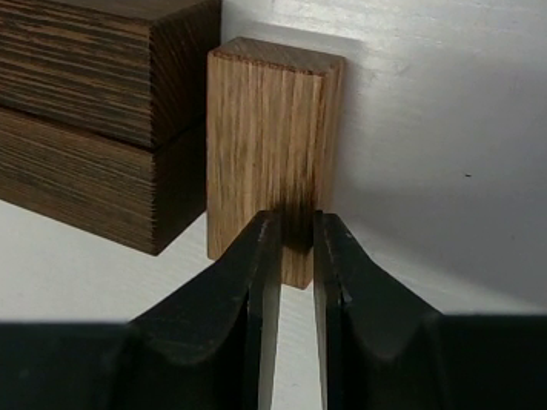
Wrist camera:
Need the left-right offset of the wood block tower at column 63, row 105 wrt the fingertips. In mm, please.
55mm left
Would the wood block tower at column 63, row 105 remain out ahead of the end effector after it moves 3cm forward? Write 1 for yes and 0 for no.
0
